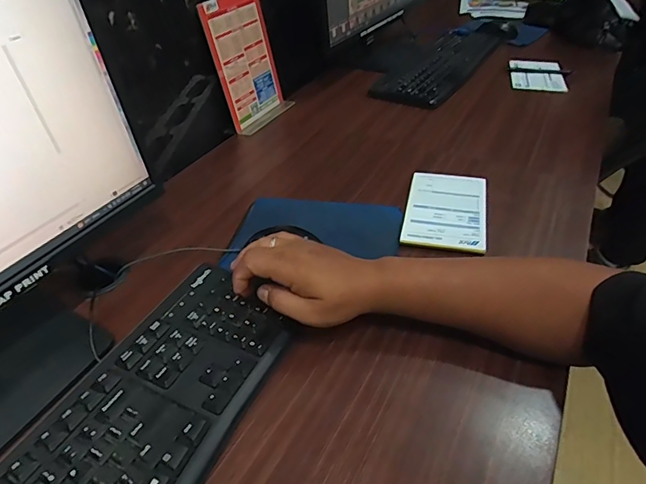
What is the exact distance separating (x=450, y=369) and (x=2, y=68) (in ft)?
1.531

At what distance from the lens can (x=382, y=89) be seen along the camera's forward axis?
89.7 centimetres

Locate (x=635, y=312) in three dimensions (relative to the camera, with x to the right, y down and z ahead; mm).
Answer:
(253, 57, 339)

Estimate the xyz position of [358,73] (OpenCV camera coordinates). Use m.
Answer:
(0.077, -0.360, 0.935)

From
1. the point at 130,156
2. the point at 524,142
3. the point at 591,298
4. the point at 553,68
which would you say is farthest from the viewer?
the point at 553,68

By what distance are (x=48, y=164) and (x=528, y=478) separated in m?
0.498

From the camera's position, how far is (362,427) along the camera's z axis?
380 mm

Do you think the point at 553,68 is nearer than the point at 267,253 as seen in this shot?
No

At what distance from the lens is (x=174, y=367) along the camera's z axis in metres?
0.419

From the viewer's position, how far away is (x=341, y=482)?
34.7 centimetres

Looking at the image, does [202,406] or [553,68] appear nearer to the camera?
[202,406]

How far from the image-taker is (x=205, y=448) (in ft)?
1.203

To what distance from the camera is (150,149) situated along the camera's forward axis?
27.43 inches

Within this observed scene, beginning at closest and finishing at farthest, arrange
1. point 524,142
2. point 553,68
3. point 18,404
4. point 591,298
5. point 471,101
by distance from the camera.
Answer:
point 591,298
point 18,404
point 524,142
point 471,101
point 553,68

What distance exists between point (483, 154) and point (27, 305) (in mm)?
654

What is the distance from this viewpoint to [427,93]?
0.864 m

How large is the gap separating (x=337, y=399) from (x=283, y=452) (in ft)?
0.210

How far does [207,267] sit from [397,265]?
22.4 centimetres

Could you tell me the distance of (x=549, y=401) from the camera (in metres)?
0.383

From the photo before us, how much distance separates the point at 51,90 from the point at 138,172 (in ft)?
0.396

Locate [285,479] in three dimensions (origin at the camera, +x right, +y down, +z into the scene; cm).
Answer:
(-2.9, 19.0, 35.4)

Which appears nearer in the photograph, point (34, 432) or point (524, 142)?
point (34, 432)

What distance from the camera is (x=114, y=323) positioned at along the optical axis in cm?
48.7
